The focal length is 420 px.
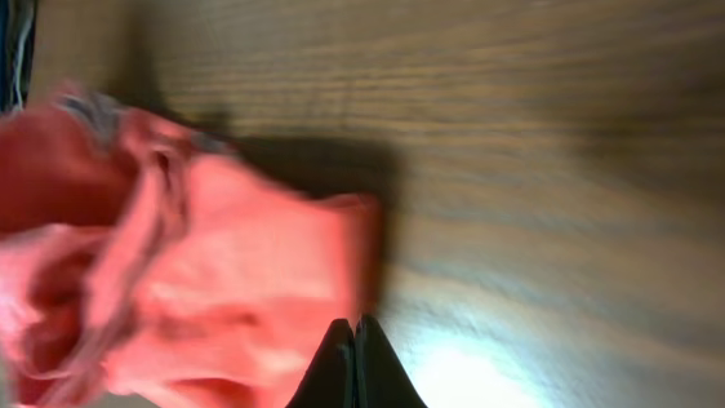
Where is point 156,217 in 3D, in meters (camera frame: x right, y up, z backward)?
(-0.108, -0.007, -0.216)

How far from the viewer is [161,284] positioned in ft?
0.714

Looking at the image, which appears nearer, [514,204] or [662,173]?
[662,173]

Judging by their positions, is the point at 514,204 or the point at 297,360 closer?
the point at 514,204

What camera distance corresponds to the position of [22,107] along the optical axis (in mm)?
404

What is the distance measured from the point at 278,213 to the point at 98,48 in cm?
26.0

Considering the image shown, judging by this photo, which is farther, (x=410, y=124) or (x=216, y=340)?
(x=216, y=340)

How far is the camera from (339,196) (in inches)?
8.25

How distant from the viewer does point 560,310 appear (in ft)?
0.520

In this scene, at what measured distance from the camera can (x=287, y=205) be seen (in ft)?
0.611

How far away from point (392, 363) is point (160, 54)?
290 millimetres

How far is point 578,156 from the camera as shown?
154mm

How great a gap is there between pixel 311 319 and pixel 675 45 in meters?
0.171

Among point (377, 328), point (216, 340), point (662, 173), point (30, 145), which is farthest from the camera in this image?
point (30, 145)

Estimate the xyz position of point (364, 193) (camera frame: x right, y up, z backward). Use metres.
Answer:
(0.001, 0.005, -0.202)

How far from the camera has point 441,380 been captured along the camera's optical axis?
18.3 cm

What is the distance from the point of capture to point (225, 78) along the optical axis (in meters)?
0.252

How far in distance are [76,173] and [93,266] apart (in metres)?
0.060

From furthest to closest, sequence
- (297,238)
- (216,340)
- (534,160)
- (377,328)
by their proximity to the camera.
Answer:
(216,340) > (297,238) > (534,160) > (377,328)

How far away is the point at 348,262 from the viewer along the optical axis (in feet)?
0.595

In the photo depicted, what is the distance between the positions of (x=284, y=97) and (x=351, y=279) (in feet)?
0.355

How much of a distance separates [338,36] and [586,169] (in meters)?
0.130

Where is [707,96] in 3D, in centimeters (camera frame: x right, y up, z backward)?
(11.1, 3.5, -13.5)
